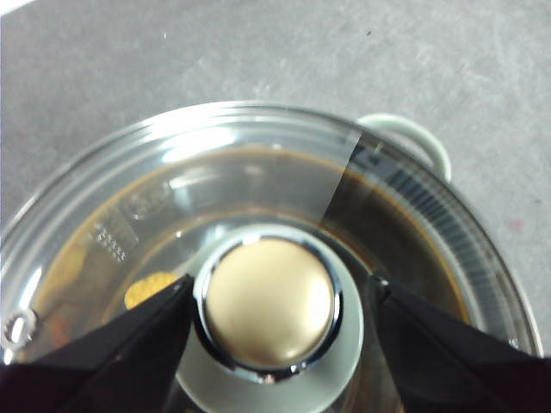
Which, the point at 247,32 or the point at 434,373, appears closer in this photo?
the point at 434,373

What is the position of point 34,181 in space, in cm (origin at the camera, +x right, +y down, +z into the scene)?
(-21.7, -2.3, 34.4)

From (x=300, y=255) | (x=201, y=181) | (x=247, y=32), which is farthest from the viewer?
(x=247, y=32)

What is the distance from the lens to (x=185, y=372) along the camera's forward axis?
0.433 ft

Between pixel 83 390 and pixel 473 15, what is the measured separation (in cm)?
56.4

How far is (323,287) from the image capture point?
12.4cm

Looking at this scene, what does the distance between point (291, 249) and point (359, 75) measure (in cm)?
35.0

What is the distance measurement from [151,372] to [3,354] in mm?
104

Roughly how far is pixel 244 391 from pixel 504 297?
0.14 meters

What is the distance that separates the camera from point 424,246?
0.730ft

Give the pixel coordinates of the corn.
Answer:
(148,290)

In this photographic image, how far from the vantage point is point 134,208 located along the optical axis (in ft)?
0.70

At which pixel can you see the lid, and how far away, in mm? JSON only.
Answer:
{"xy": [259, 164], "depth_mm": 229}

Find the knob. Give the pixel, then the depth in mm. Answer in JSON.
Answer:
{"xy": [269, 301], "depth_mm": 120}

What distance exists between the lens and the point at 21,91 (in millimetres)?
385

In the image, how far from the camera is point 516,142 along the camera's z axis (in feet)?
1.32

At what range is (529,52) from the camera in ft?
1.51

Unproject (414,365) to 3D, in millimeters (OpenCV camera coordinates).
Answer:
(34, 40, 100)

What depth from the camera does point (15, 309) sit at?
168 mm

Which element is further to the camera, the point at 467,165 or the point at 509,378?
the point at 467,165
